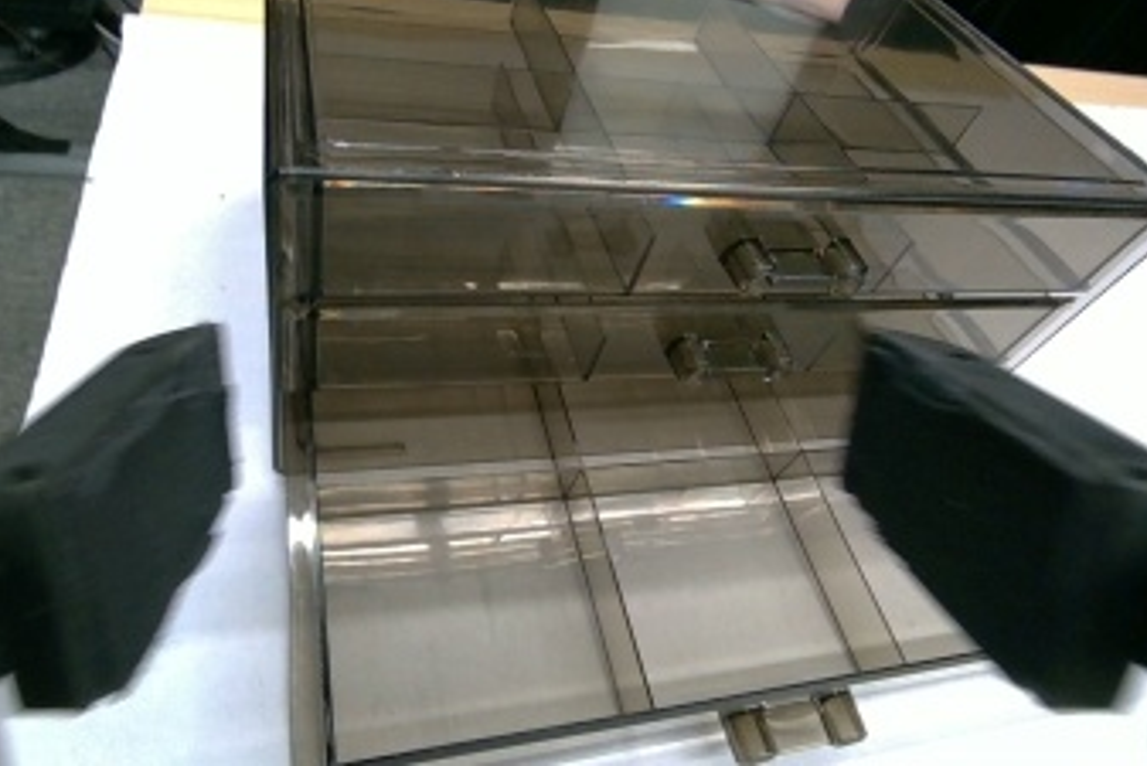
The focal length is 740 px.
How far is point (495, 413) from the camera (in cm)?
23.4
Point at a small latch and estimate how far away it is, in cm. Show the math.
Position in the image: (787, 270)
Edge pixels: (726, 267), (866, 267)
Span in the image = 866 - 726 = 140 px
Actual span ~ 3.3 cm
Depth = focal length * actual span / span in the image = 740 * 3.3 / 140 = 17.4 cm
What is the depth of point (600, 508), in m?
0.22
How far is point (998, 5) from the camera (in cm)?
108.5
